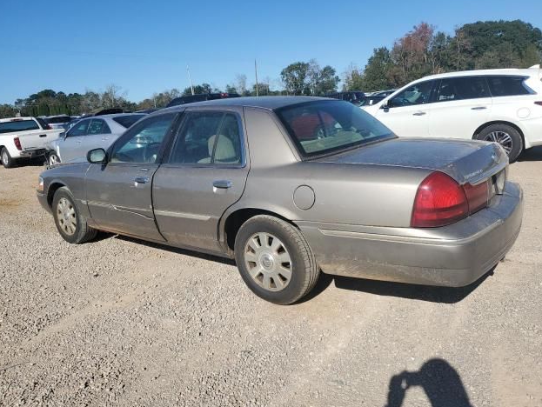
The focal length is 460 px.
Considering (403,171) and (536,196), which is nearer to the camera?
(403,171)

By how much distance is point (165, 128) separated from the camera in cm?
428

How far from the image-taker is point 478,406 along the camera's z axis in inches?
91.5

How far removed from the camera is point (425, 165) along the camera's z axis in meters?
2.89

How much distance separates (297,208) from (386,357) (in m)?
1.12

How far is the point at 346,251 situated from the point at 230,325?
1029 millimetres

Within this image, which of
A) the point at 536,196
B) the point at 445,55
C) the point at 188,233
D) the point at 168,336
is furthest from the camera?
the point at 445,55

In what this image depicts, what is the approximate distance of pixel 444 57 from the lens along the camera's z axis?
55699 millimetres

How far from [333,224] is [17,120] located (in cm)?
1543

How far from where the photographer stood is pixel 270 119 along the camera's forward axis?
3534 millimetres

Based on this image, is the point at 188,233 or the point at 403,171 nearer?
the point at 403,171

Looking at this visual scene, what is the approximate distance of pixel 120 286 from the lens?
425cm

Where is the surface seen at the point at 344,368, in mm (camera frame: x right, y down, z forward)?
(438, 988, 2739)

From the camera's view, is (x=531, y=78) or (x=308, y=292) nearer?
(x=308, y=292)

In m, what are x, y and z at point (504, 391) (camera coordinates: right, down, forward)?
(1.23, 0.99, 2.41)

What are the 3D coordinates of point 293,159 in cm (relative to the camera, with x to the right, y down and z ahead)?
(16, -32, 332)

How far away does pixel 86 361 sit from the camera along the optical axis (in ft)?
9.94

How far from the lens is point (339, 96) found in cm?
2232

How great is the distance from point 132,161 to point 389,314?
2.80 metres

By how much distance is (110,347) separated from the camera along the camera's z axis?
3.18 metres

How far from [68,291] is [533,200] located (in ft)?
18.2

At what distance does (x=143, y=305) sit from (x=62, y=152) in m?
9.37

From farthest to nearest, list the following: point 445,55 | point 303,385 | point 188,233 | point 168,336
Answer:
point 445,55 → point 188,233 → point 168,336 → point 303,385
